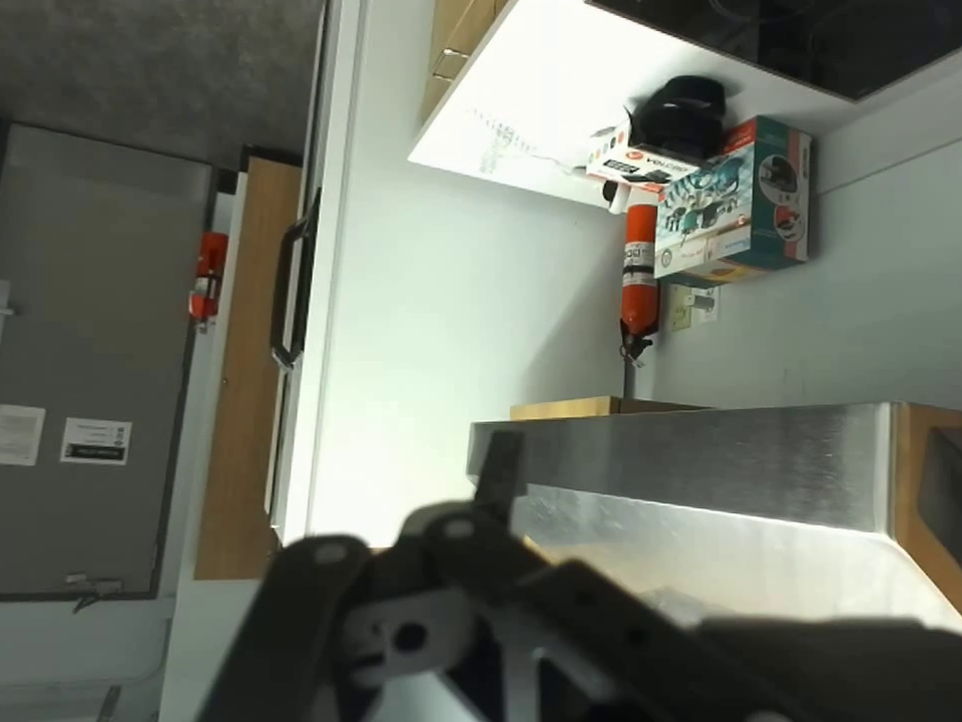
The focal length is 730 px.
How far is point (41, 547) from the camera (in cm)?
370.9
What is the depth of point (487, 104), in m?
1.331
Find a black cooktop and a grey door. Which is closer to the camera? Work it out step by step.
Black cooktop: at (815, 41), depth: about 104.3 cm
Grey door: at (104, 331), depth: about 392.2 cm
Depths: 104.3 < 392.2
Closer: black cooktop
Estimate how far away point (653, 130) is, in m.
1.260
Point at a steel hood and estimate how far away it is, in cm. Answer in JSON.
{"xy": [674, 452], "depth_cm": 59.8}
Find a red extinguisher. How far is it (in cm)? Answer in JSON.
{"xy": [640, 292], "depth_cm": 172.2}
